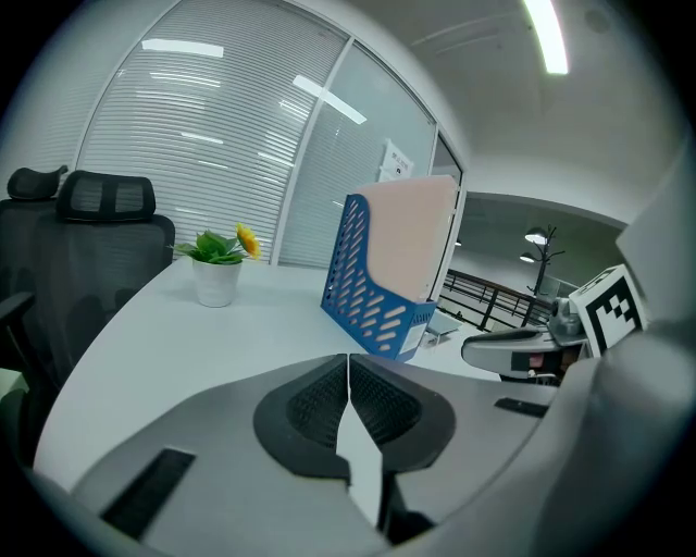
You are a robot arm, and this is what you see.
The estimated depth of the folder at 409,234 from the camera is 0.250 m.
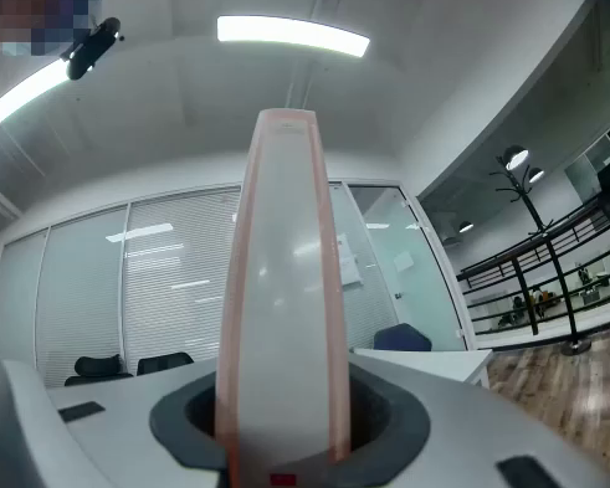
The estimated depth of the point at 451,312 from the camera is 1.796 m.
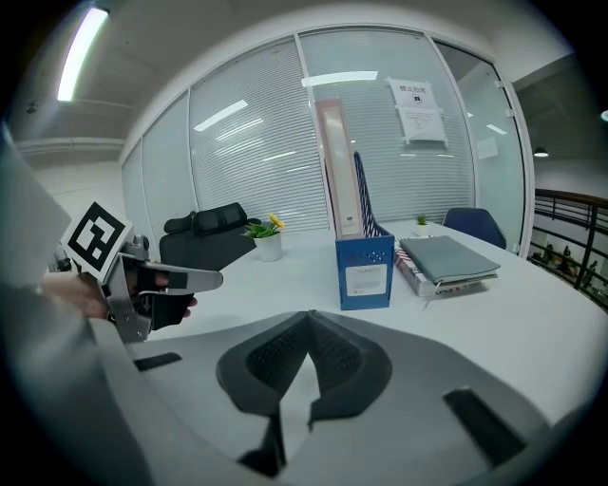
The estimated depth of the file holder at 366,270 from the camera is 0.199 m.
